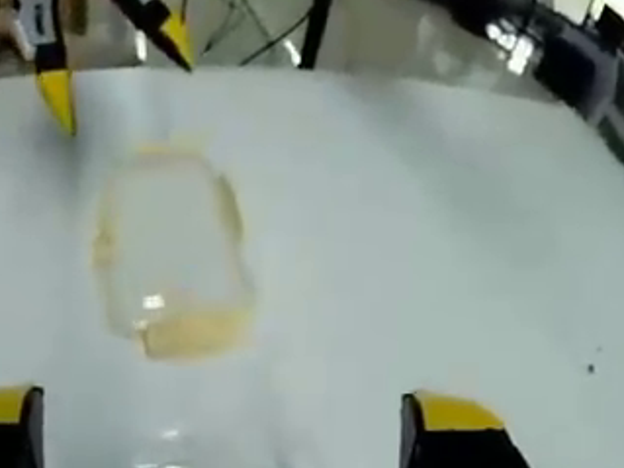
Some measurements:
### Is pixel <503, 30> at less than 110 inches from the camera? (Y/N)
N

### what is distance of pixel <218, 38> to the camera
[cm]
around 88.7 centimetres

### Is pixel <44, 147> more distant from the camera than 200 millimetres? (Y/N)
Y

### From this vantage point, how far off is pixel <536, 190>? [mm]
around 527 millimetres

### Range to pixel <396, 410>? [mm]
around 268 millimetres

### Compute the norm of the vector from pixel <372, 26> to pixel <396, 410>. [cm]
around 324.9 centimetres

